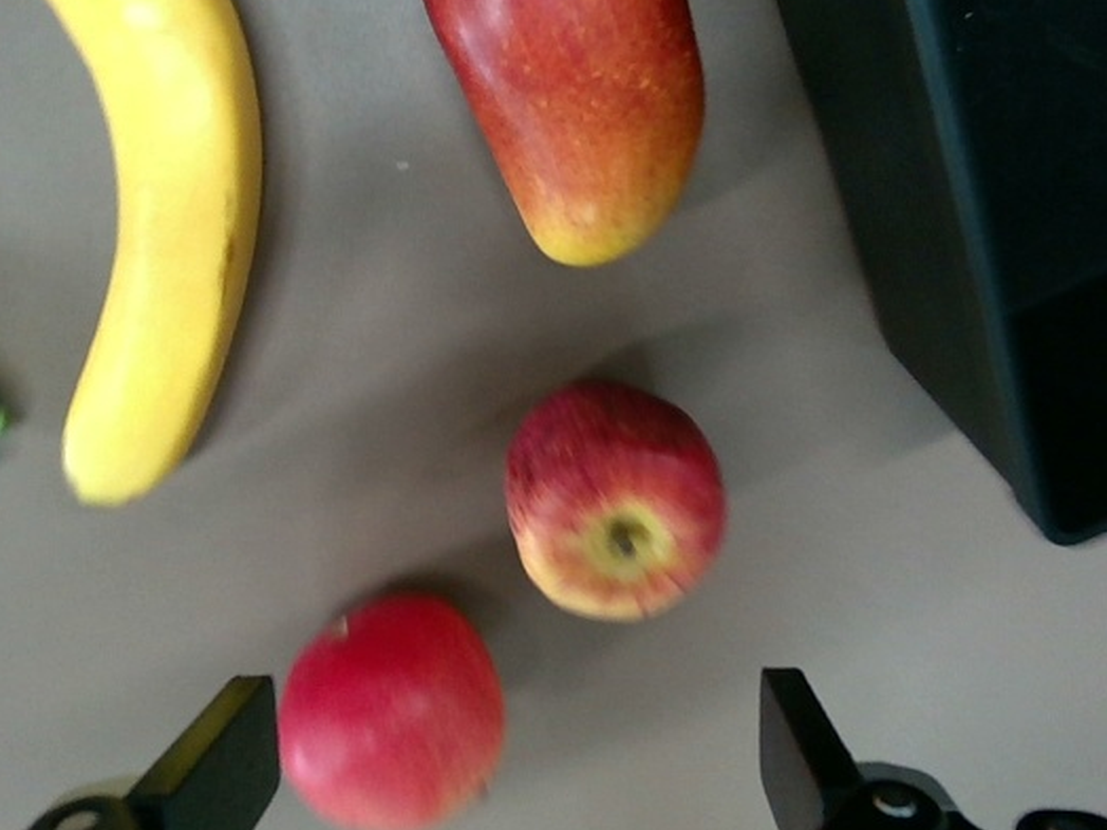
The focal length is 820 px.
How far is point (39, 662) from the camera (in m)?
0.306
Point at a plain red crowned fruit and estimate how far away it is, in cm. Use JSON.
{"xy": [393, 712], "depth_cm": 26.5}
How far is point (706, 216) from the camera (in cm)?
26.9
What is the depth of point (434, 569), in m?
0.312
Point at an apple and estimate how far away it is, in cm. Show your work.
Pixel: (615, 501)
Endpoints: (505, 500), (725, 500)
Size in pixels = 725 - 505 = 220 px
Real size ~ 6.7 cm
Depth = focal length * real size / size in pixels = 820 * 6.7 / 220 = 25.0 cm
